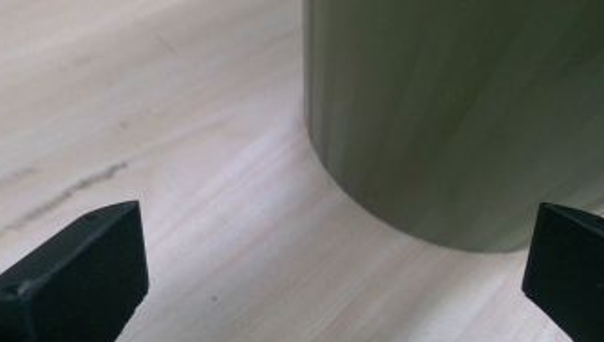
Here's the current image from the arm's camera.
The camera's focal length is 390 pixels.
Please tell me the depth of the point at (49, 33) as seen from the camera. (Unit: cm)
24.0 cm

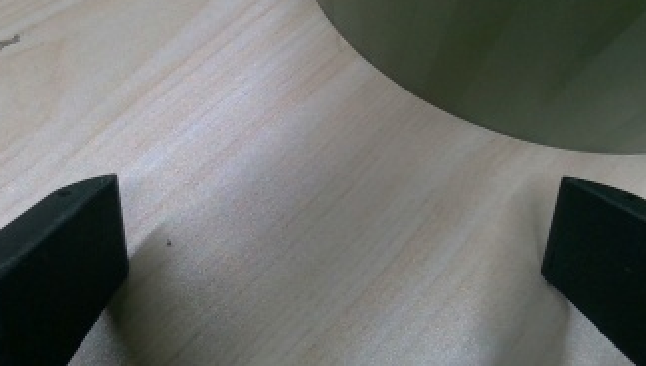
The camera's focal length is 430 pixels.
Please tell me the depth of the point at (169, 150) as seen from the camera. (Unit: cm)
10.7 cm

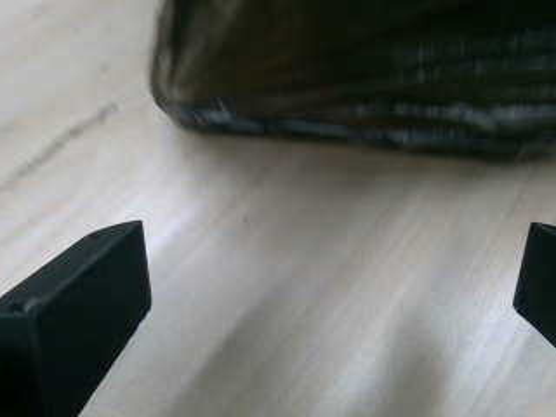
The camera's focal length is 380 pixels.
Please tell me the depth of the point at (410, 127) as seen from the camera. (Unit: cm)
13.0 cm

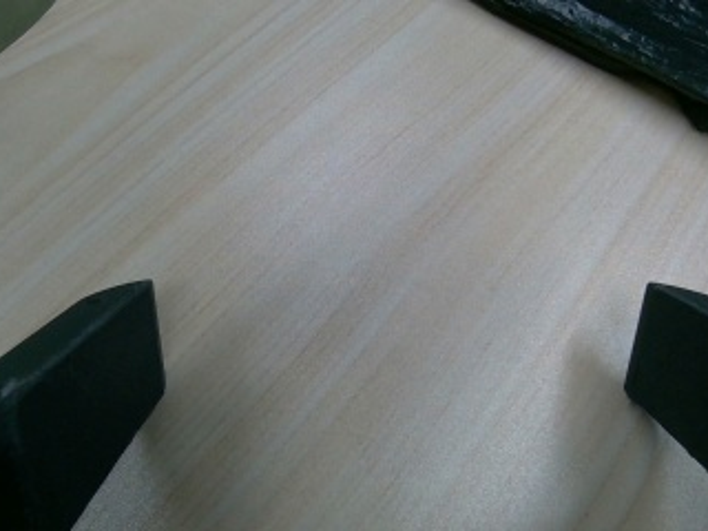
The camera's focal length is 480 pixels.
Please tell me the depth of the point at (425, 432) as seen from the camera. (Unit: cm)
9.3 cm

